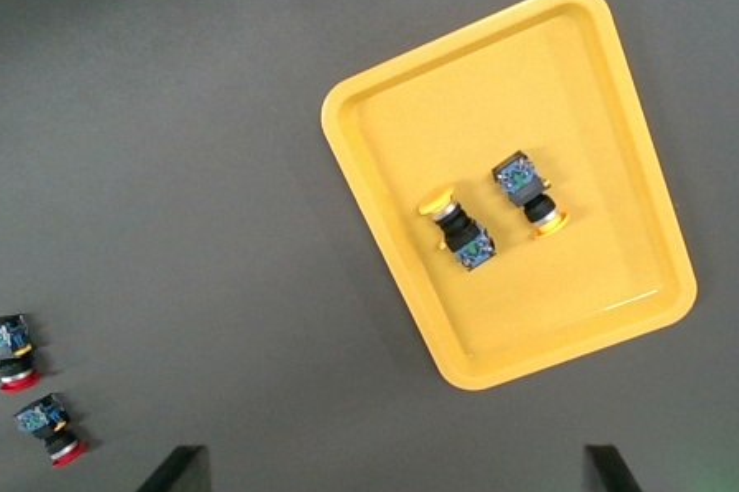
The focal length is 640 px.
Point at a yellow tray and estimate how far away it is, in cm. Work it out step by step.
Pixel: (533, 80)
Endpoints: (450, 33), (587, 353)
Size in the image = sqrt((587 - 450)^2 + (353 - 33)^2) = 348 px
Actual size ≈ 33.5 cm
Distance = focal length * actual size / size in the image = 640 * 33.5 / 348 = 61.6 cm
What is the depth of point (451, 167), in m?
0.61
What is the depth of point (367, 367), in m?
0.69
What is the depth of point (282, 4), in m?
0.56
